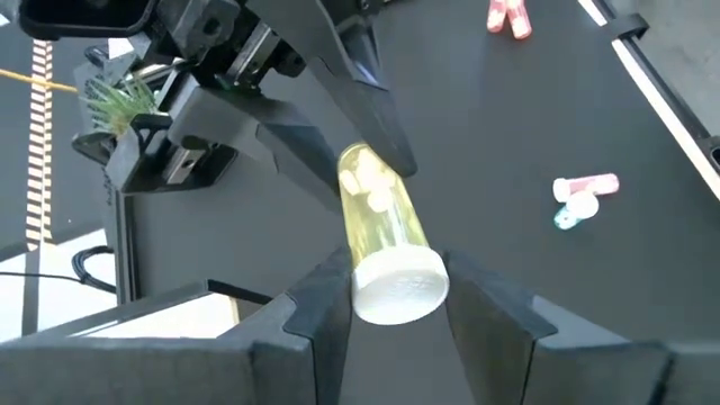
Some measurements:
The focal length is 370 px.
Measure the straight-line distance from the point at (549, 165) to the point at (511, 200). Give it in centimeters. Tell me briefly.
Approximately 6.5 centimeters.
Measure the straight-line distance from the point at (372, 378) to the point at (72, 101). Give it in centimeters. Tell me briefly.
Approximately 212.5 centimeters.
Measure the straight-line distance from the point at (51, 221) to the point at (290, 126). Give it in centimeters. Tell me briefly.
Approximately 196.4 centimeters.
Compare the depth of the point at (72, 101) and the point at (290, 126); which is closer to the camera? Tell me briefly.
I'd say the point at (290, 126).
